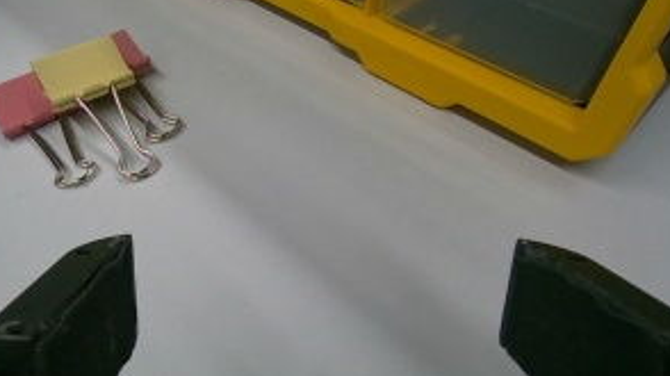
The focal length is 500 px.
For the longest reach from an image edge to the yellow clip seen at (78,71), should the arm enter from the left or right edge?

Right.

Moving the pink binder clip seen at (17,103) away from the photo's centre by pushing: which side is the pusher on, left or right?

Right.

